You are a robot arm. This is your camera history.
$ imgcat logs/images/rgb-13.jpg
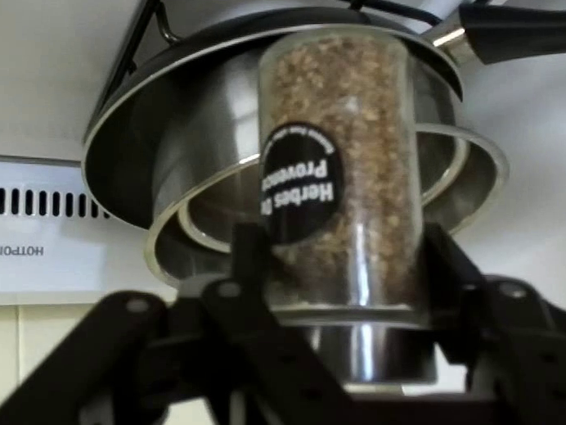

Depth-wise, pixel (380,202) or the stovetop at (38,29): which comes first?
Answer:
Pixel (380,202).
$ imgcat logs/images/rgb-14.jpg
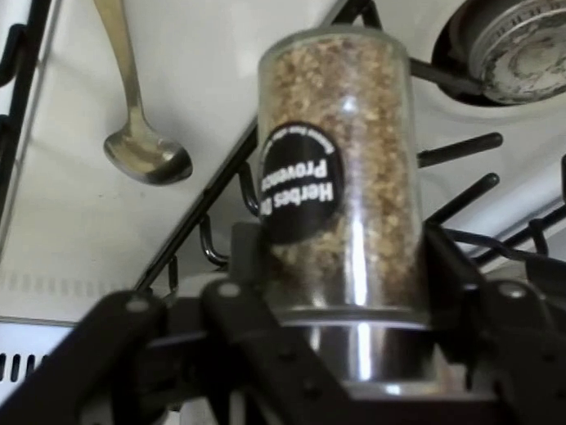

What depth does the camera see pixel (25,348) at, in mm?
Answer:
Roughly 468mm.
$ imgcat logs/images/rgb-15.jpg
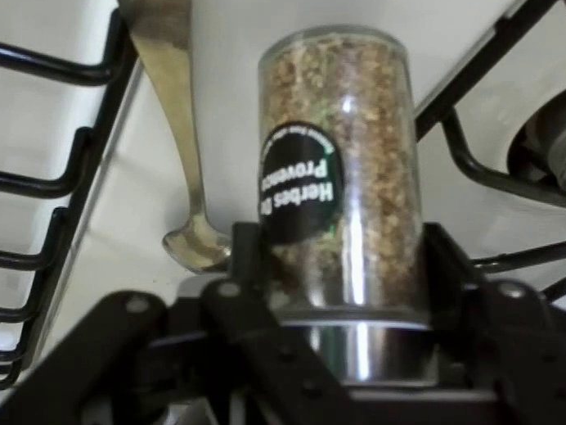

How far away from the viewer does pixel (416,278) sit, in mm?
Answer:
Roughly 155mm.
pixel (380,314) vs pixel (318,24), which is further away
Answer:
Pixel (318,24).
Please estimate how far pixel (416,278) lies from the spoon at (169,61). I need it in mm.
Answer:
Roughly 98mm.
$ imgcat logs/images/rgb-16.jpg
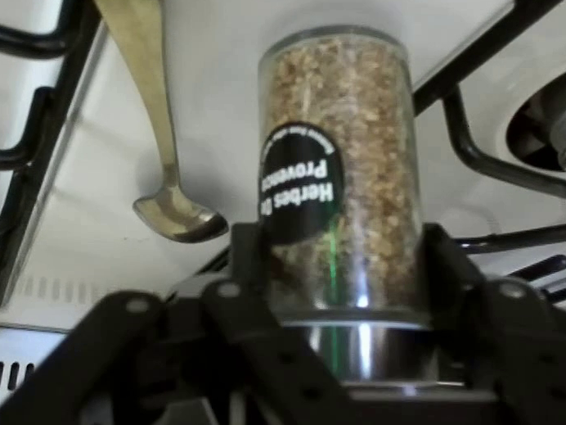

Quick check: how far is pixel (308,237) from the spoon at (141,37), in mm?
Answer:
Roughly 72mm.
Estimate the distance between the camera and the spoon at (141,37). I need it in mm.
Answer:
Roughly 162mm.
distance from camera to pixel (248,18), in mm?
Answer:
Roughly 171mm.
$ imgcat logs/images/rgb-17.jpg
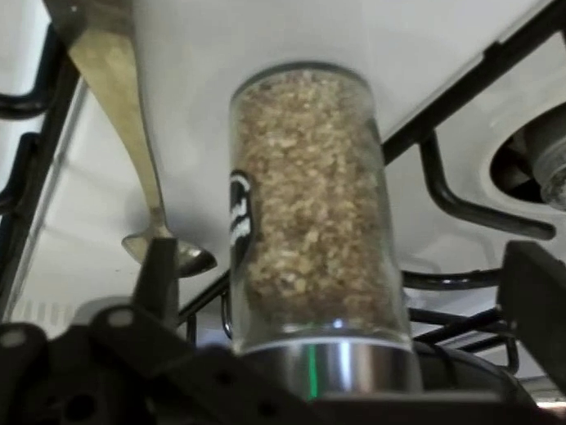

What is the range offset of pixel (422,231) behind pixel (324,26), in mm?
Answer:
Roughly 139mm.
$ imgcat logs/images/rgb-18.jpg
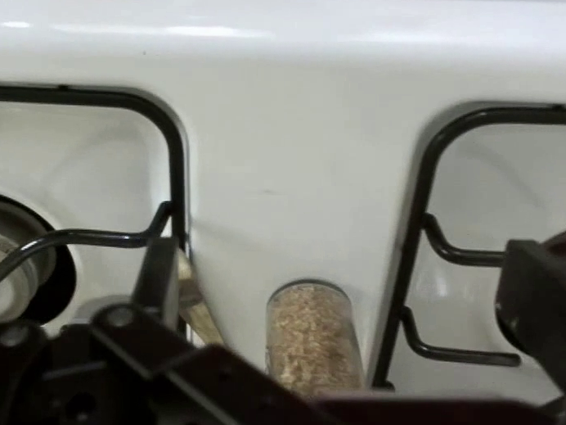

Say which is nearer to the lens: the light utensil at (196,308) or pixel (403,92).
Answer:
Pixel (403,92).
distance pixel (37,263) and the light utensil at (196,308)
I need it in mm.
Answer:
Roughly 94mm.
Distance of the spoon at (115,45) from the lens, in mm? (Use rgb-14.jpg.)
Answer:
Roughly 226mm.
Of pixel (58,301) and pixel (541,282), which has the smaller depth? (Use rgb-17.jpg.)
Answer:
Pixel (541,282).
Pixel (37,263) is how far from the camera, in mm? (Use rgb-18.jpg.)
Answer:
Roughly 323mm.
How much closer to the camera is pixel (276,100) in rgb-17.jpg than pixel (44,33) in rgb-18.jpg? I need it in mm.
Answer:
65mm.
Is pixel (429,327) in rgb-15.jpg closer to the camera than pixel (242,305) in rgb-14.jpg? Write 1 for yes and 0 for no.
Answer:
0
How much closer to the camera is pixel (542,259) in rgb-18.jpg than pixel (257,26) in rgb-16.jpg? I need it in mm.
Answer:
27mm.
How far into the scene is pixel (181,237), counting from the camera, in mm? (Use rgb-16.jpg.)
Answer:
Roughly 273mm.
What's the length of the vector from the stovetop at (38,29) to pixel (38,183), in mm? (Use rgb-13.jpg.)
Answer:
Roughly 159mm.
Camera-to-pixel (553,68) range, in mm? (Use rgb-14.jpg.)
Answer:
Roughly 306mm.
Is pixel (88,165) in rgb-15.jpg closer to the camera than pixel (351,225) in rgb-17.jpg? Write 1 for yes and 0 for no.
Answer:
0
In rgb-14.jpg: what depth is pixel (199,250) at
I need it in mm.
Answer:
Roughly 410mm.
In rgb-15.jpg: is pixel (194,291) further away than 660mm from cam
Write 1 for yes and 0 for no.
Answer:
0
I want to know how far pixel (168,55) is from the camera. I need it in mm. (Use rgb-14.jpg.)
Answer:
Roughly 244mm.
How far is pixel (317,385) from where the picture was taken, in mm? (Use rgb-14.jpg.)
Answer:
Roughly 91mm.
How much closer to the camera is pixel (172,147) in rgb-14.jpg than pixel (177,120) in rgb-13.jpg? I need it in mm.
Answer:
52mm.
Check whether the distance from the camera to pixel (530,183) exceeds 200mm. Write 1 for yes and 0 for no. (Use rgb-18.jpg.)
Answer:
1
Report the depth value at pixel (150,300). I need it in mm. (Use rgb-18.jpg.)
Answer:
Roughly 123mm.
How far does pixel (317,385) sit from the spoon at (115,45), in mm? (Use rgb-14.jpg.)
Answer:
Roughly 176mm.
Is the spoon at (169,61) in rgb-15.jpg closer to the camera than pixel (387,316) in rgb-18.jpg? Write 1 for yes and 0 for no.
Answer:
1
